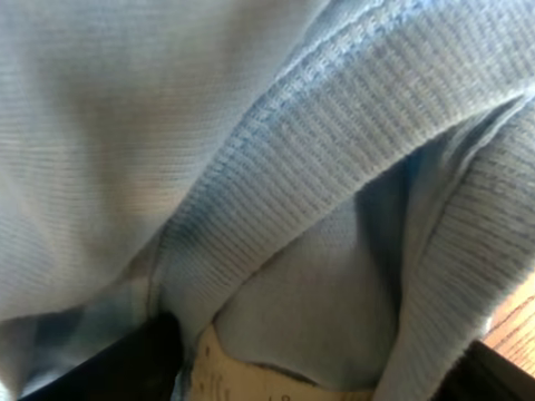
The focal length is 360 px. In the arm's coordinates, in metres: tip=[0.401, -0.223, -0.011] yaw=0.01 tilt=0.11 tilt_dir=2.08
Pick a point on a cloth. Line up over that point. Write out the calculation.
Cloth: pixel (291, 170)
Where the gripper would land: (299, 329)
Error right in the image ≈ -0.001 m
Error up in the image ≈ 0.047 m
Image right, in the arm's axes = (cos(yaw), sin(yaw)) = (cos(0.01), sin(0.01)) = (1.000, 0.010)
Image up, in the arm's axes = (-sin(yaw), cos(yaw)) = (-0.010, 1.000)
Move = error right * image right + error up * image up = -0.001 * (1.000, 0.010) + 0.047 * (-0.010, 1.000) = (-0.001, 0.047) m
Goal = tip + move = (0.401, -0.223) + (-0.001, 0.047) = (0.400, -0.176) m
Distance to move = sqrt((-0.001)^2 + 0.047^2) = 0.047 m
Lined up already (within 0.02 m)? 0.047 >= 0.02, so no
